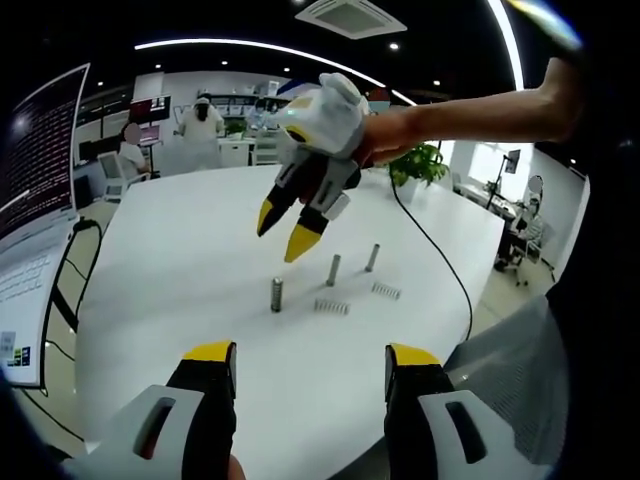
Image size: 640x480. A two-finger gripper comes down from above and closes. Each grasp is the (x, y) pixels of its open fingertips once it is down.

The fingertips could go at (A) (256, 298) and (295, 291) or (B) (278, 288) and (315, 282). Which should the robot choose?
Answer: A

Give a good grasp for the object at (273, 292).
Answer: [[268, 308], [284, 284]]

